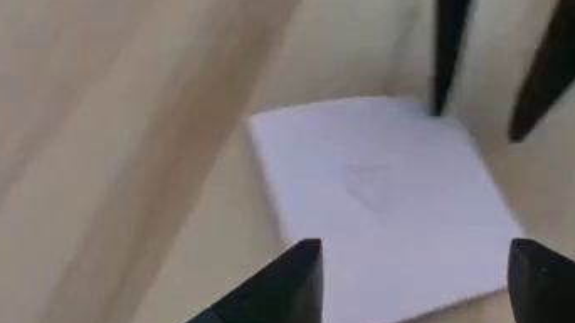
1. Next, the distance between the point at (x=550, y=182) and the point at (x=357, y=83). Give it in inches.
Around 3.1 inches.
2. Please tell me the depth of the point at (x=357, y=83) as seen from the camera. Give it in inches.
The depth is 7.9 inches.
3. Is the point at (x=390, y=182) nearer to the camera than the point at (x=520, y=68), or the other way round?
The point at (x=390, y=182) is nearer the lens.
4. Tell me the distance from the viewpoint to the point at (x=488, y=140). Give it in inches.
I'd estimate 7.7 inches.
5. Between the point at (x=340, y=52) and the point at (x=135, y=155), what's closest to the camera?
I'd say the point at (x=135, y=155).
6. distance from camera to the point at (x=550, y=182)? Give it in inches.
I'd say 7.4 inches.
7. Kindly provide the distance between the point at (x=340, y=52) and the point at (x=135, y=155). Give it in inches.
I'd say 3.3 inches.
